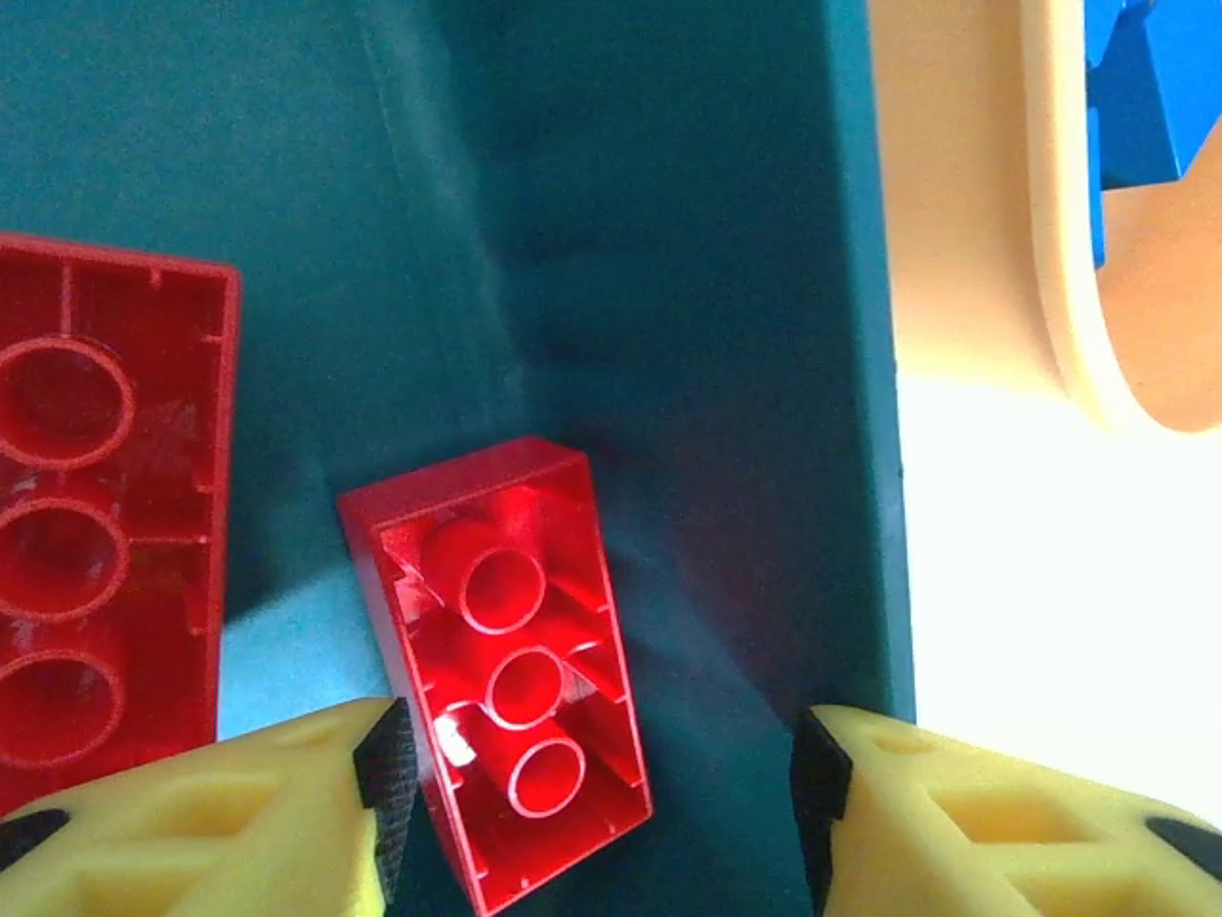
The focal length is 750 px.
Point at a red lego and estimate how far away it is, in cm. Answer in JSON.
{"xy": [501, 658], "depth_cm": 10.7}
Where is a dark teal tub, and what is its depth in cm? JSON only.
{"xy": [667, 268], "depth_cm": 9.0}
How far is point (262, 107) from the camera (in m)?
0.10
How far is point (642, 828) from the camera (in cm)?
13.3
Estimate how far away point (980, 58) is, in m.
0.09
